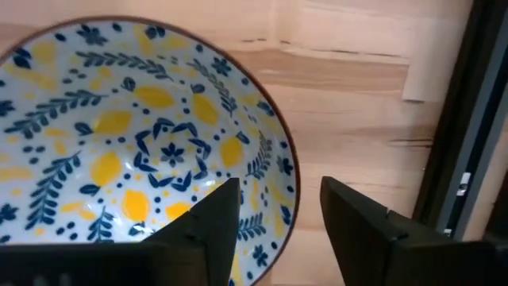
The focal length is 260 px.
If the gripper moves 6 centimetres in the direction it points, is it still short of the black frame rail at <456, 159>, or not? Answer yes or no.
No.
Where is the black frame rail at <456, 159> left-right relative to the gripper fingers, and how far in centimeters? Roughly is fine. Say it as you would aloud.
Right ten centimetres.
